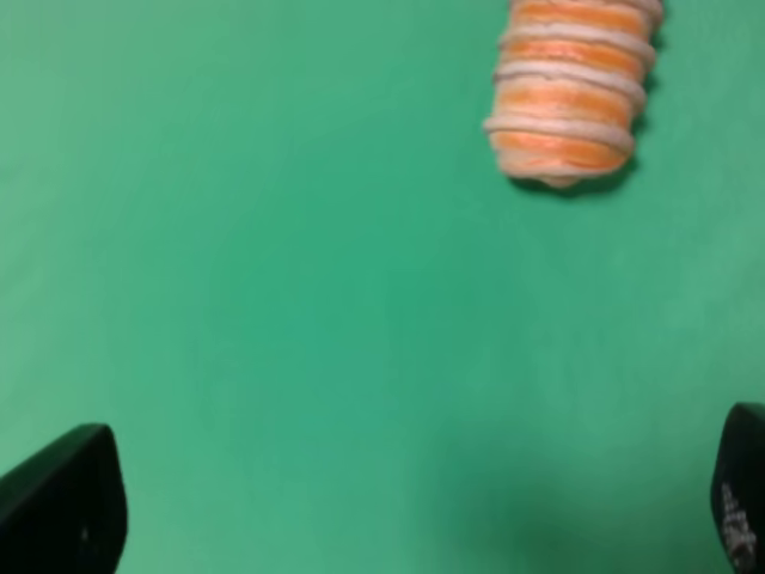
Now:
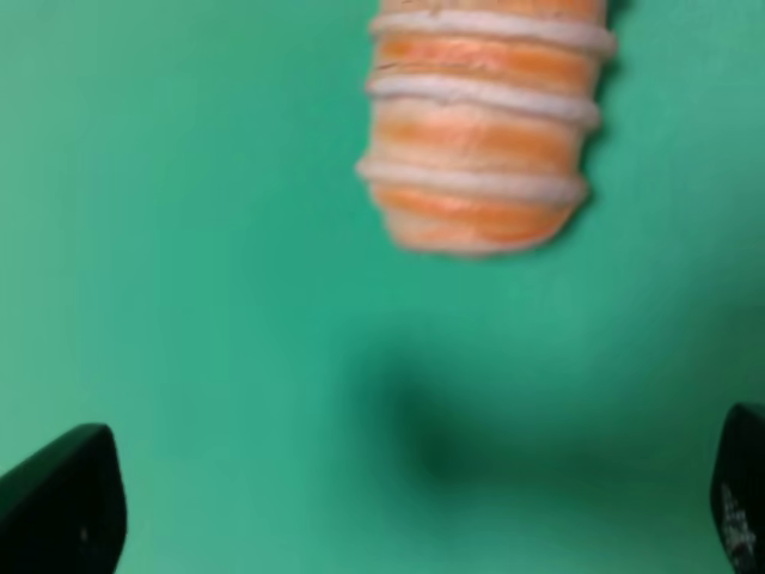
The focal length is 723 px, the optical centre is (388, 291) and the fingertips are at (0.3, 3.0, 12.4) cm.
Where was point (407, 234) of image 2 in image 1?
[516, 164]
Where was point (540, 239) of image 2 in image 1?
[605, 171]
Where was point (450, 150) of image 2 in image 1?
[550, 107]
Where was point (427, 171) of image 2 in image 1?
[533, 120]
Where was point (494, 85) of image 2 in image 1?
[581, 67]
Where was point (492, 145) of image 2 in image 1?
[578, 105]
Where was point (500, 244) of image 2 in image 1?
[579, 169]
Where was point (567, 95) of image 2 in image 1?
[625, 78]
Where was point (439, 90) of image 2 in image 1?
[546, 69]
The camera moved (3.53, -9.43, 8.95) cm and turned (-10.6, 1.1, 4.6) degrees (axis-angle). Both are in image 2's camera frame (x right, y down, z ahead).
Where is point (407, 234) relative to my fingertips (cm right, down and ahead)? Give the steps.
In image 1: (516, 164)
Lens distortion: small
Corrected for the turn = (516, 164) rotated by (10.6, -1.1, -4.6) degrees = (491, 11)
Parallax in y = 11 - 234 = -223 px
Pixels from centre = 11 - 291 = -280 px
Depth = (focal length * move down - pixels from centre * move ahead) / parallax = (723 * (-9.43) - (-280) * 8.95) / (-223) = (-6817.89 - (-2506)) / (-223) = -4311.89 / (-223) = 19.3 cm
Right of the camera = (x - centre x) * depth / focal length = (407 - 388) * 19.3 / 723 = 0.5 cm
Down from the camera = (y - centre y) * depth / focal length = (234 - 291) * 19.3 / 723 = -1.5 cm
Offset = (right, down, depth) - fingertips = (0.5, -1.5, 19.3) - (0.3, 3.0, 12.4) = (0.2, -4.5, 6.9) cm
Between the fingers? no
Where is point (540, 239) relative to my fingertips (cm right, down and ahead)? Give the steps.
In image 1: (605, 171)
Lens distortion: small
Corrected for the turn = (605, 171) rotated by (10.6, -1.1, -4.6) degrees = (584, 11)
Parallax in y = 11 - 239 = -228 px
Pixels from centre = 11 - 291 = -280 px
Depth = (focal length * move down - pixels from centre * move ahead) / parallax = (723 * (-9.43) - (-280) * 8.95) / (-228) = (-6817.89 - (-2506)) / (-228) = -4311.89 / (-228) = 18.9 cm
Right of the camera = (x - centre x) * depth / focal length = (540 - 388) * 18.9 / 723 = 4.0 cm
Down from the camera = (y - centre y) * depth / focal length = (239 - 291) * 18.9 / 723 = -1.4 cm
Offset = (right, down, depth) - fingertips = (4.0, -1.4, 18.9) - (0.3, 3.0, 12.4) = (3.7, -4.4, 6.5) cm
Between the fingers? no
